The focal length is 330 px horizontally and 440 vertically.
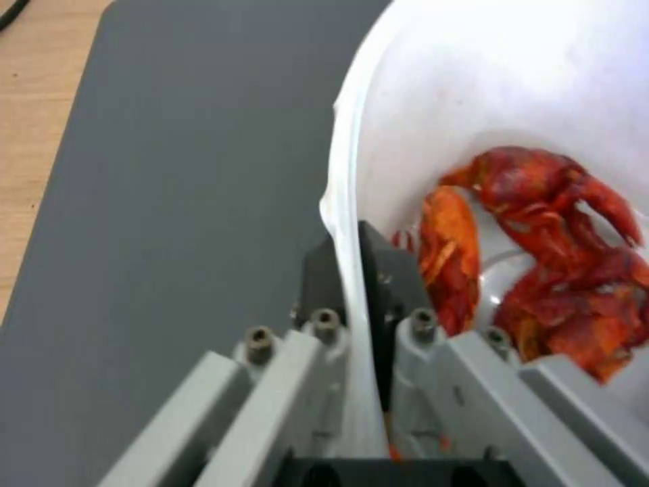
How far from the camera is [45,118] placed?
0.22 m

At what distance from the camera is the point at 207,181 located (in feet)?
0.66

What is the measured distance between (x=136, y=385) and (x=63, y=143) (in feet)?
0.45

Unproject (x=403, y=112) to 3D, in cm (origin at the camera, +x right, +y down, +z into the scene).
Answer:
(3.8, -4.8, 15.7)

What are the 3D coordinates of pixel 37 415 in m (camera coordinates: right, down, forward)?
(-0.136, 0.061, 0.154)

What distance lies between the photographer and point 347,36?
24.1 centimetres

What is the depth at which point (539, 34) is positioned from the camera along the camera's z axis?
15.6 centimetres

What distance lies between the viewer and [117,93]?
0.23 m

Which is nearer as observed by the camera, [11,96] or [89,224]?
[89,224]

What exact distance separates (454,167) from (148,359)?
6.93 inches

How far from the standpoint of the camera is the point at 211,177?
0.20 meters

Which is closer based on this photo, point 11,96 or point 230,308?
point 230,308

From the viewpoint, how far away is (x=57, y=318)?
17.0cm

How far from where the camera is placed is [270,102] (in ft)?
0.72

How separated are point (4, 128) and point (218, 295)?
0.597ft

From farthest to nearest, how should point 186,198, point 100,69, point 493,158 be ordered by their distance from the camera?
point 100,69, point 186,198, point 493,158

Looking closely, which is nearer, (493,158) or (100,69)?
(493,158)

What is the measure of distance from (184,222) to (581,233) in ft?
0.66

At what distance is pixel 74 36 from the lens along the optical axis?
249 millimetres

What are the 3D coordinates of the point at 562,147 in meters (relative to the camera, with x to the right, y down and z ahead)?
(0.128, -0.039, 0.173)

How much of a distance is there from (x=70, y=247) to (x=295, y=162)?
134 mm

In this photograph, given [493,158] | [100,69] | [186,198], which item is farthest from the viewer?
[100,69]

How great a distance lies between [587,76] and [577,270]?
75mm
